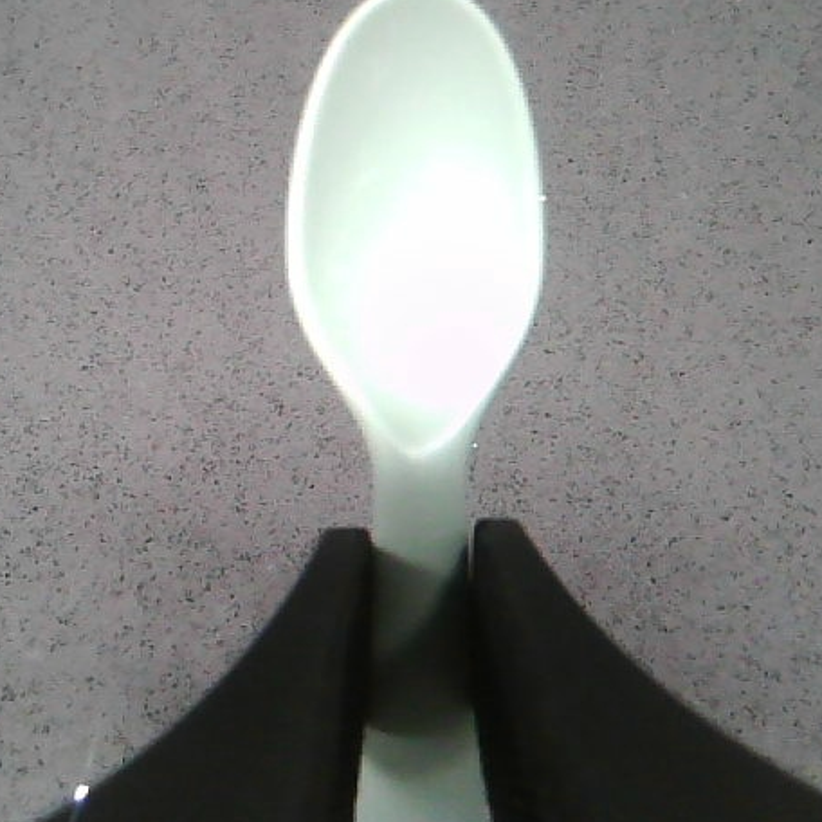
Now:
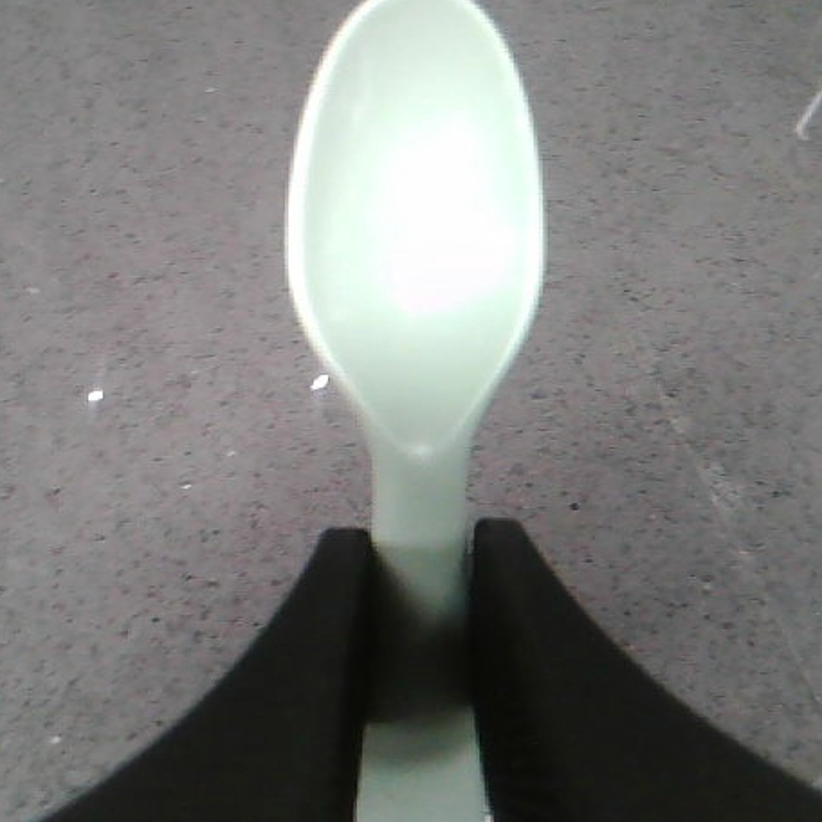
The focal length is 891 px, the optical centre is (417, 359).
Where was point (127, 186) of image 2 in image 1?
[780, 140]
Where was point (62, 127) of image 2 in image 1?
[729, 69]
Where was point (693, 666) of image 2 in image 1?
out of view
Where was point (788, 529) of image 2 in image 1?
out of view
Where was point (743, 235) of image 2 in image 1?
out of view
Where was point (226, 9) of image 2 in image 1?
out of view
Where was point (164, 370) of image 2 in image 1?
[791, 316]
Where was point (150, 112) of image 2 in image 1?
[811, 81]
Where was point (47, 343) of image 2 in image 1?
[689, 254]
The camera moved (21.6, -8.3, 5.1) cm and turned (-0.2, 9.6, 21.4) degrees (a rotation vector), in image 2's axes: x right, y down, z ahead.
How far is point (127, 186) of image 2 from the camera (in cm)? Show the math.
In image 1: (780, 140)
Lens distortion: small
Without the rotation = (780, 140) rotated by (0.2, -9.6, -21.4) degrees = (520, 61)
Parallax in x = 520 − 127 = 393 px
Pixels from centre = 520 − 417 = 103 px
Depth = (focal length × move right − pixels from centre × move ahead) ÷ parallax = (891 × 21.6 − 103 × 5.1) ÷ 393 = (19245.6 − 525.3) ÷ 393 = 18720.3 ÷ 393 = 47.6 cm
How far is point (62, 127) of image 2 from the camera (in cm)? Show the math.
In image 1: (729, 69)
Lens distortion: small
Without the rotation = (729, 69) rotated by (0.2, -9.6, -21.4) degrees = (451, 11)
Parallax in x = 451 − 62 = 389 px
Pixels from centre = 451 − 417 = 34 px
Depth = (focal length × move right − pixels from centre × move ahead) ÷ parallax = (891 × 21.6 − 34 × 5.1) ÷ 389 = (19245.6 − 173.4) ÷ 389 = 19072.2 ÷ 389 = 49.0 cm
